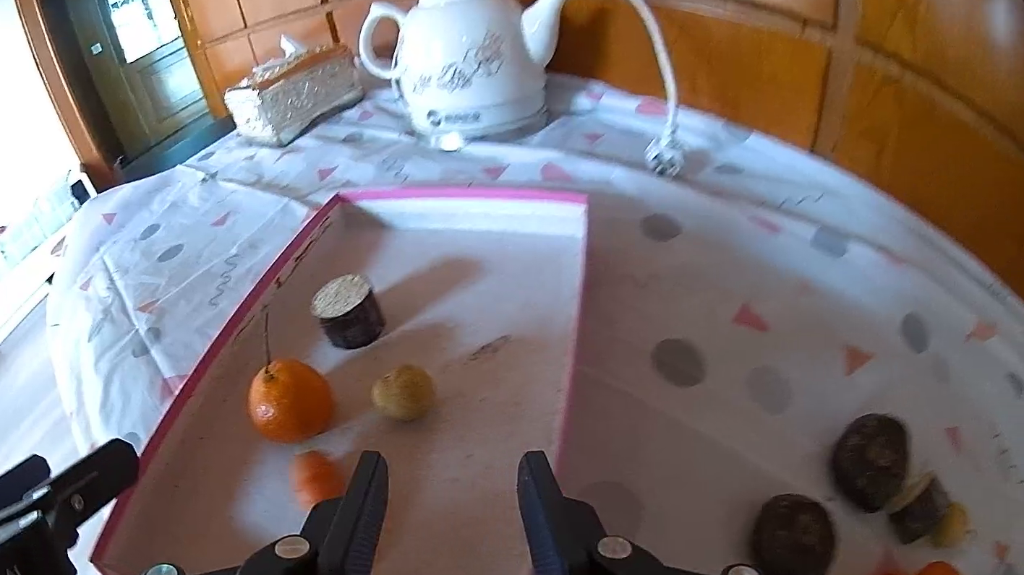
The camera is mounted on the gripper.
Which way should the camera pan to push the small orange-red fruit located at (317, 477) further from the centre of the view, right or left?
right
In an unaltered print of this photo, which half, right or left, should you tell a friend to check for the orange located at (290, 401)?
left
